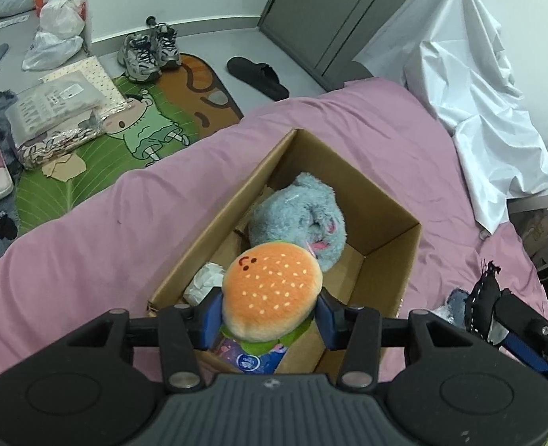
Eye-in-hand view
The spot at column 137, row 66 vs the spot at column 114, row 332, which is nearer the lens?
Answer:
spot at column 114, row 332
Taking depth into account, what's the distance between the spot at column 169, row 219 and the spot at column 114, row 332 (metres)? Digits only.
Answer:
0.190
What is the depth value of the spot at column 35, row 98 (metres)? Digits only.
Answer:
0.627
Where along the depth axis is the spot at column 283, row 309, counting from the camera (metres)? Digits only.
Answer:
0.121
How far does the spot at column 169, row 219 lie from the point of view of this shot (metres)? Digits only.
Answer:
0.256
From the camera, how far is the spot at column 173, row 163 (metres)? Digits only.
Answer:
0.288
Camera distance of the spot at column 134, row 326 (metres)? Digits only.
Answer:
0.087
